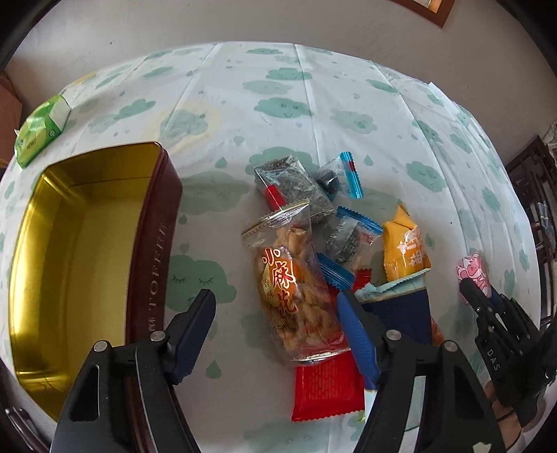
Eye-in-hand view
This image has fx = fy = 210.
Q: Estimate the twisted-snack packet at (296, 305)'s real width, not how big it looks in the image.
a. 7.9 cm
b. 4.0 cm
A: b
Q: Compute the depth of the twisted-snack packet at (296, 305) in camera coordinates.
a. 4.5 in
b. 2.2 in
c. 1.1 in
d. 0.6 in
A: a
